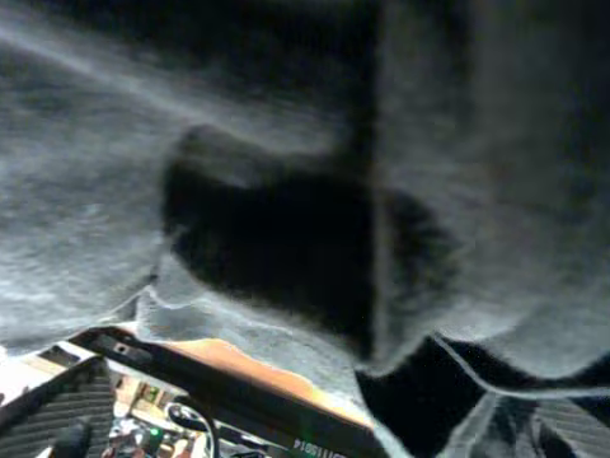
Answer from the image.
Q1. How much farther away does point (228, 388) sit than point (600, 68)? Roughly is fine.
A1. Something like 0.24 m.

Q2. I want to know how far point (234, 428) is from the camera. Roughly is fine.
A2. Close to 0.28 m.

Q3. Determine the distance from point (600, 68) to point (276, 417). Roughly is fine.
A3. About 0.28 m apart.

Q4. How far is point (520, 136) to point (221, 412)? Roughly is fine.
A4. It comes to 0.27 m.

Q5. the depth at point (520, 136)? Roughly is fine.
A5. Maybe 0.05 m.

